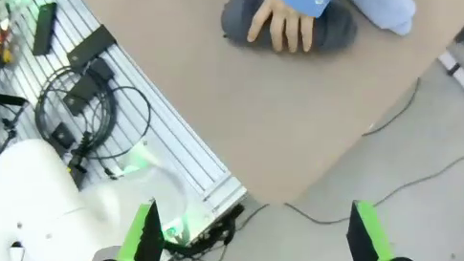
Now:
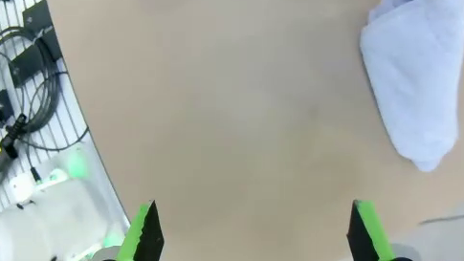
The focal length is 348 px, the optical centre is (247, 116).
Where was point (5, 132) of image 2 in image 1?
[71, 155]
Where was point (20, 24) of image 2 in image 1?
[65, 65]
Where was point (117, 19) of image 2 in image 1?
[162, 14]
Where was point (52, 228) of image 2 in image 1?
[142, 190]
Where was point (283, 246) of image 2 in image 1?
[332, 124]
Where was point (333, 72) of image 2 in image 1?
out of view
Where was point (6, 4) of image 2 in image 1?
[47, 56]
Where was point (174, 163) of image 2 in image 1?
[233, 92]
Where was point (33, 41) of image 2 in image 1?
[83, 73]
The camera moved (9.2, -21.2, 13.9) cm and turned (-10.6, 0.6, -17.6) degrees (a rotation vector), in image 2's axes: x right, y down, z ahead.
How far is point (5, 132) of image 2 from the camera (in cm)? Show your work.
Match in image 1: (71, 155)
Lens distortion: too large to triangulate
Estimated depth: about 62.6 cm
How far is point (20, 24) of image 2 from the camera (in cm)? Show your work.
Match in image 1: (65, 65)
Lens distortion: too large to triangulate
Estimated depth: about 62.1 cm
